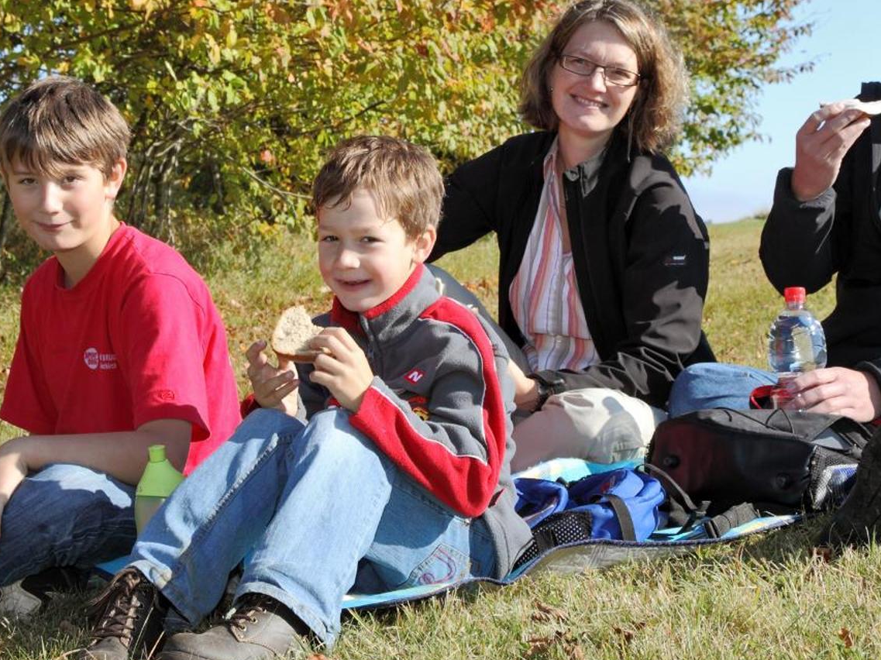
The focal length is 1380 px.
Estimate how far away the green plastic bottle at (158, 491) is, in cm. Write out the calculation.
Edges: (165, 446), (138, 531)
Real size ≈ 22.9 cm
Size in the image = sqrt((165 - 138)^2 + (531 - 446)^2) = 89 px
Depth = focal length * real size / size in the image = 1380 * 22.9 / 89 = 355.1 cm
